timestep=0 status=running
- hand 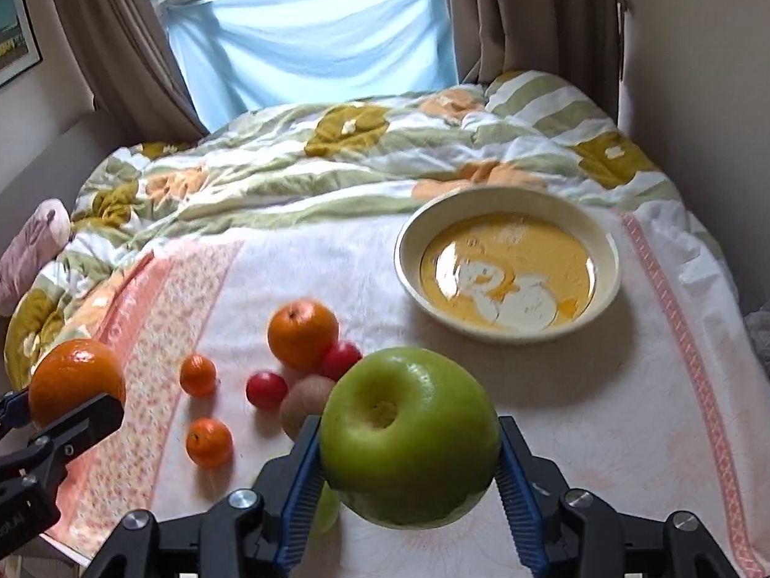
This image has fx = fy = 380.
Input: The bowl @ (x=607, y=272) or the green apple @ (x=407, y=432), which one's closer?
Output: green apple
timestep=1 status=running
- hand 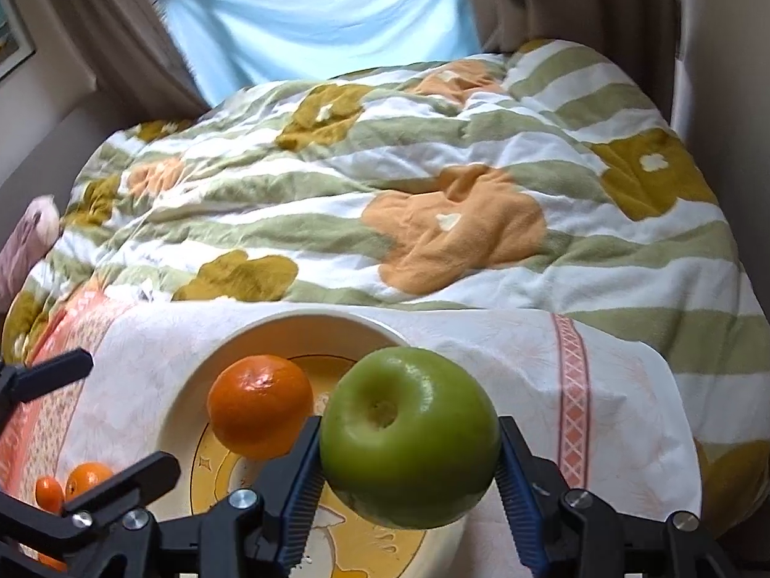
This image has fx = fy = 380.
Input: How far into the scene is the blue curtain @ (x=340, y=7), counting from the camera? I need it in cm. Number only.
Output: 92.7
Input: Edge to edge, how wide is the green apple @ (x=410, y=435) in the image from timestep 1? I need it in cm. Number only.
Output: 4.8
